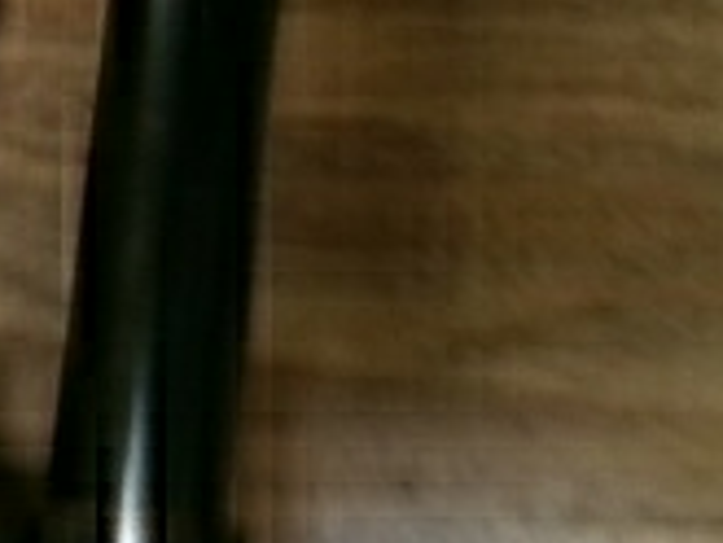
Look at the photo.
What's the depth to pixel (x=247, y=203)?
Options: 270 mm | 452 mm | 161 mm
161 mm
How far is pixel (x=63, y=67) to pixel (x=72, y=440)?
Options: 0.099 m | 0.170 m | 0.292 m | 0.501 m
0.099 m
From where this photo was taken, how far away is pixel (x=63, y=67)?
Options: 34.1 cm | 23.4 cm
23.4 cm
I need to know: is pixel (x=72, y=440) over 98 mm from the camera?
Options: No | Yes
Yes
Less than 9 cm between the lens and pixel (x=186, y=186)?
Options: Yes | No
No
